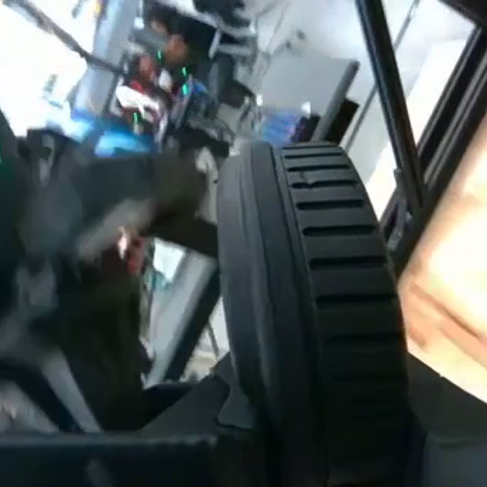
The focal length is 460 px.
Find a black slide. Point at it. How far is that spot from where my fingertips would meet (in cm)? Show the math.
Where the fingertips would meet: pixel (309, 338), depth ≈ 11.0 cm
Black slide: pixel (339, 446), depth ≈ 6.2 cm
Ahead = object depth - fingertip depth = 6.2 - 11.0 = -4.8 cm
Right of the fingertips ≈ 0.0 cm
Down from the fingertips ≈ 0.7 cm
Straight-line distance = √(ahead² + right² + down²) = √((-4.8)² + 0.0² + 0.7²) = 4.9 cm
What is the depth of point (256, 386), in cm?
6.8
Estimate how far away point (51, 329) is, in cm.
15.0
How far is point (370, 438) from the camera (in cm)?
6.2
